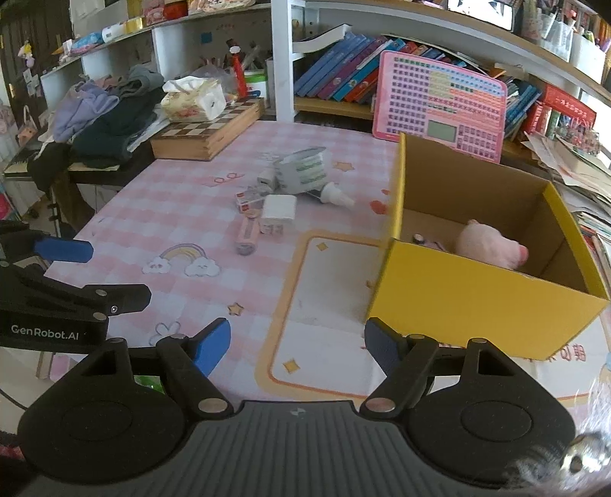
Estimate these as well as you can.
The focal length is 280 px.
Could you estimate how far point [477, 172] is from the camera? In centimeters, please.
Approx. 31.8 cm
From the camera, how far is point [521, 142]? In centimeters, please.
Approx. 49.6 cm
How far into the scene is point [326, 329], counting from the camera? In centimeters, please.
Approx. 27.4 cm
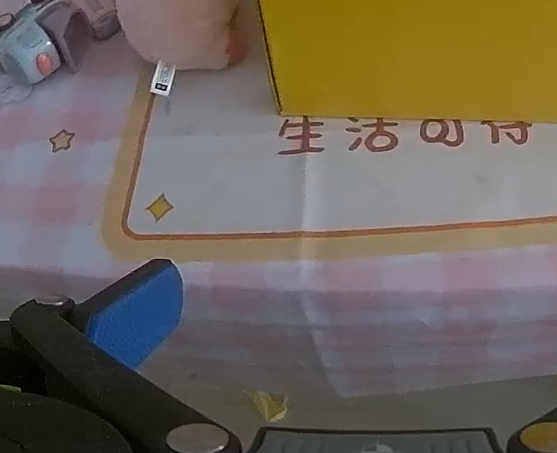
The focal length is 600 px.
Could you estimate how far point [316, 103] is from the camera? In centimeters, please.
Approx. 31.3 cm
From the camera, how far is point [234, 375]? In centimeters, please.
Approx. 33.8 cm
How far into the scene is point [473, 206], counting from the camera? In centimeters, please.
Approx. 28.3 cm
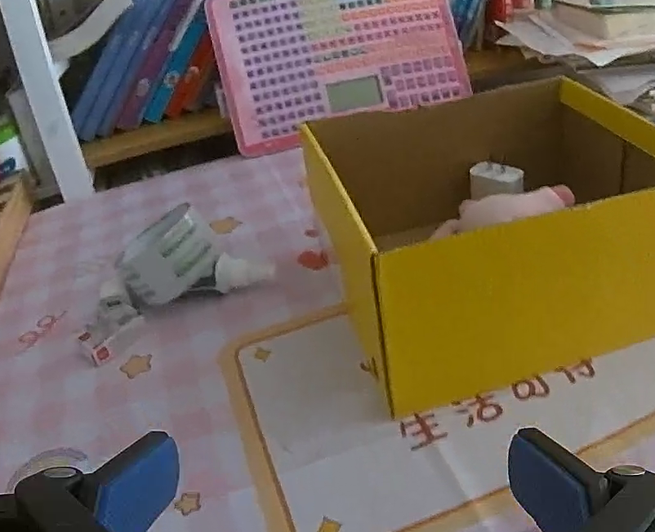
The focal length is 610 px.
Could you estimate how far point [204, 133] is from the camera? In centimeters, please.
Approx. 77.3 cm
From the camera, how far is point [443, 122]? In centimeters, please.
Approx. 49.7 cm
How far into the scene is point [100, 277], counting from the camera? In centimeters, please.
Approx. 56.3 cm
